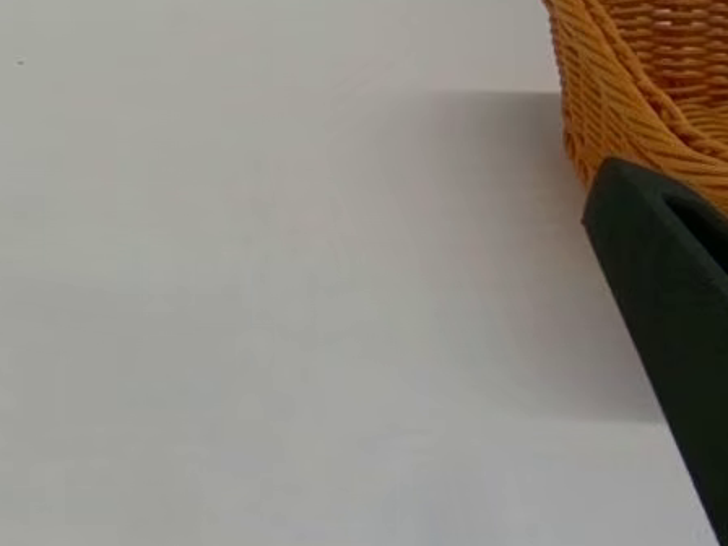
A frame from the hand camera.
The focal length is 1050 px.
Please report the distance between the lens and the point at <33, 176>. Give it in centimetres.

43.5

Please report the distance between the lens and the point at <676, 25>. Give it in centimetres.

51.5

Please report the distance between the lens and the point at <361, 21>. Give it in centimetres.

57.7

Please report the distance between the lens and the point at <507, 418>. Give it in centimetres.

38.2

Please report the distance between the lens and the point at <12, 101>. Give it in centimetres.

47.3

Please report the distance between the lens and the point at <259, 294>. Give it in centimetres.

40.6

